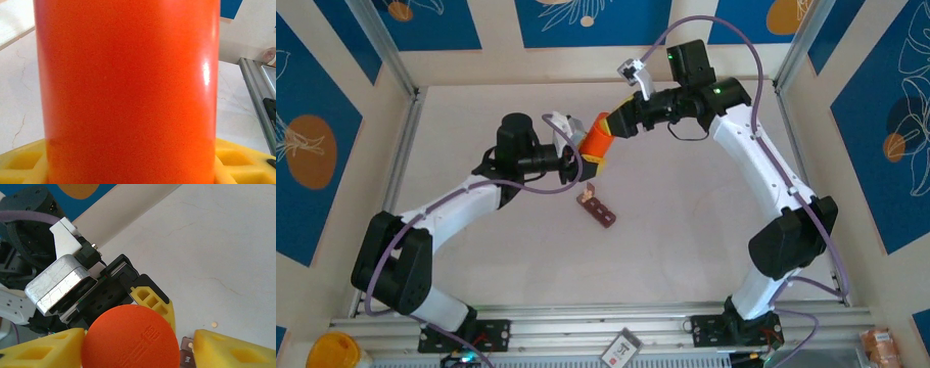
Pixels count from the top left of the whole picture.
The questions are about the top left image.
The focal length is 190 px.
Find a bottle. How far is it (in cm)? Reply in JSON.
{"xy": [127, 70], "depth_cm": 4.7}
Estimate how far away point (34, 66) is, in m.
0.504
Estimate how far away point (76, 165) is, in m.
0.052
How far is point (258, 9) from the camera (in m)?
0.575
